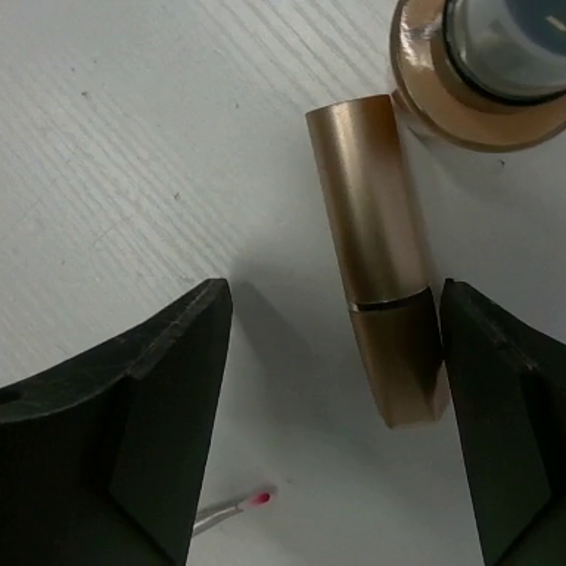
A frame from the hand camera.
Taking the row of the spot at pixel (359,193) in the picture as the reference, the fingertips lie below it.
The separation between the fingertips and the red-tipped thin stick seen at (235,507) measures 0.071 metres.
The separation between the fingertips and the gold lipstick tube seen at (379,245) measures 0.023 metres.
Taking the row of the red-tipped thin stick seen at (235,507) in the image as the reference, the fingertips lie above it.
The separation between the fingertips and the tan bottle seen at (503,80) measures 0.088 metres.
